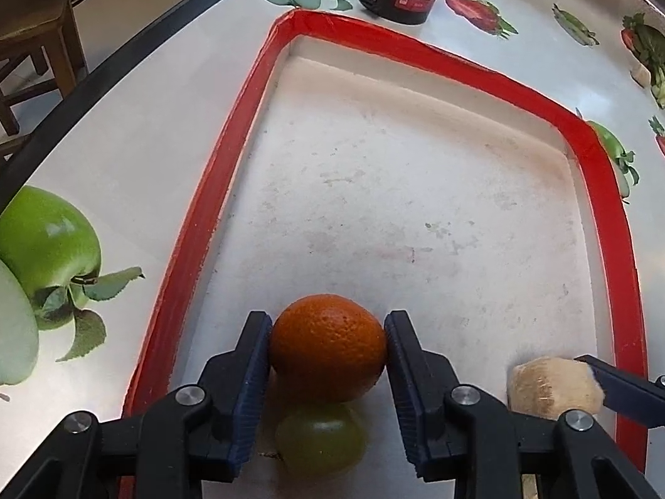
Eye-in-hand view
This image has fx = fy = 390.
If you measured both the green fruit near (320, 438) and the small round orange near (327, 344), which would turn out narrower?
green fruit
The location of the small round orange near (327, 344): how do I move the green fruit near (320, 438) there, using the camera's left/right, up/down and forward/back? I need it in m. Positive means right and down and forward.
(0.002, -0.029, 0.001)
